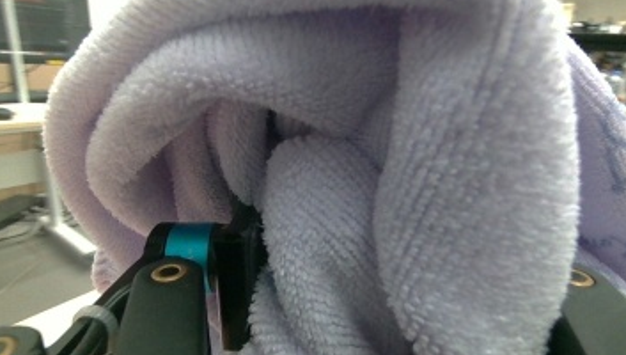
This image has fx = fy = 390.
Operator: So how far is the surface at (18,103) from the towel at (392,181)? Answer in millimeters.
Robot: ~1840 millimeters
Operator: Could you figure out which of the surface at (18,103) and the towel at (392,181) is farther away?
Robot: the surface at (18,103)
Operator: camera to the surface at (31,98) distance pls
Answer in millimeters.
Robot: ~1536 millimeters
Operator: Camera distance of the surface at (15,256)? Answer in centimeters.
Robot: ~161.0 centimeters
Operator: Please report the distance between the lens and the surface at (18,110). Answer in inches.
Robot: ~54.0 inches
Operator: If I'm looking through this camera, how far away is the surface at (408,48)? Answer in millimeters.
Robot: ~64 millimeters
